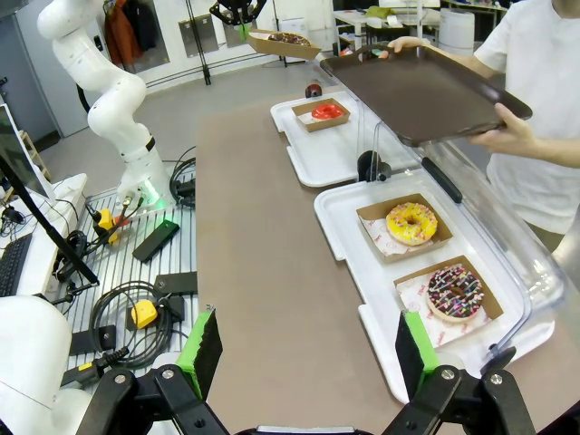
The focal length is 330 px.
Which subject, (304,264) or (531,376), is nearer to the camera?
(531,376)

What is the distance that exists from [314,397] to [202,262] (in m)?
0.340

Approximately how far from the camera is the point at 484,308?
1.473 ft

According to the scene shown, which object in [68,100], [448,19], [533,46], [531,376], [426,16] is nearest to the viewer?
[531,376]

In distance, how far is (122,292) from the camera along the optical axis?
74.2 centimetres

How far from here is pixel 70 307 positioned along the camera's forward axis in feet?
2.444

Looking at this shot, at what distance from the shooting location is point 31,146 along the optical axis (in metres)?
2.606

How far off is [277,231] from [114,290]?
454mm

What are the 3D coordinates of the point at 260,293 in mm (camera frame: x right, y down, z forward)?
(-53, 119, 562)

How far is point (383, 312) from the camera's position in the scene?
0.492 meters

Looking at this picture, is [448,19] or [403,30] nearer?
[448,19]

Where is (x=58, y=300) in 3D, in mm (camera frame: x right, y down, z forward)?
(-614, 199, 698)

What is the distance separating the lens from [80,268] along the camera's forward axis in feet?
2.120

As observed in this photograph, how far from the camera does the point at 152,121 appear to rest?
10.860 ft

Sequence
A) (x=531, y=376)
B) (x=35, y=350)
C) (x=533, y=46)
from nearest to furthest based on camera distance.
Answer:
(x=35, y=350)
(x=531, y=376)
(x=533, y=46)

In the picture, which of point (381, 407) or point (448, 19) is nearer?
point (381, 407)

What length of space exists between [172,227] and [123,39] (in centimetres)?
375.6

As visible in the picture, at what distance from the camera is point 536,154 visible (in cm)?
43.9

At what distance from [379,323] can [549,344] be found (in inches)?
12.08

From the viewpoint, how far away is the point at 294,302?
54.0cm

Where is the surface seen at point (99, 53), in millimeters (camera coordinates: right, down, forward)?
(-522, -468, 699)

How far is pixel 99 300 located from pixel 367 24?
3347mm

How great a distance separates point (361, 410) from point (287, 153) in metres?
0.646
